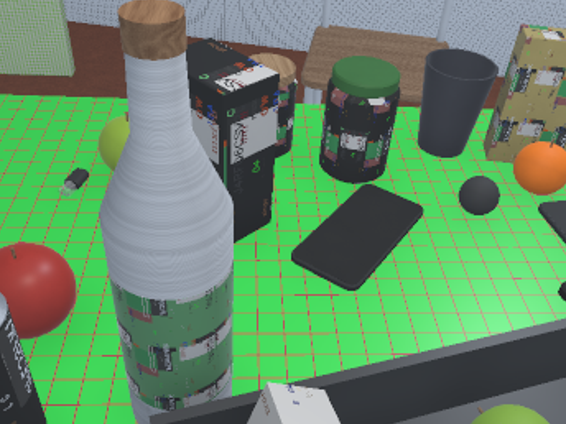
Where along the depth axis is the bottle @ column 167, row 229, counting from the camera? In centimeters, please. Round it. The camera sees the bottle @ column 167, row 229 at a depth of 32 cm.
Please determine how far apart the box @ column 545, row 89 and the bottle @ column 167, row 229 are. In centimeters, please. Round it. The vector from the box @ column 545, row 89 to the bottle @ column 167, row 229 has a length of 53 cm.
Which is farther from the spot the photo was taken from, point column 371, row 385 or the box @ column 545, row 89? Of the two, point column 371, row 385 and the box @ column 545, row 89, the farther is the box @ column 545, row 89.
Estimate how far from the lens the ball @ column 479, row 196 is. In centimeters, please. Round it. In this image, the depth of the ball @ column 479, row 196 is roughly 64 cm.
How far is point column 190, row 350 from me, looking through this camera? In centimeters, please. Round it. The scene depth at point column 190, row 350 is 38 cm.
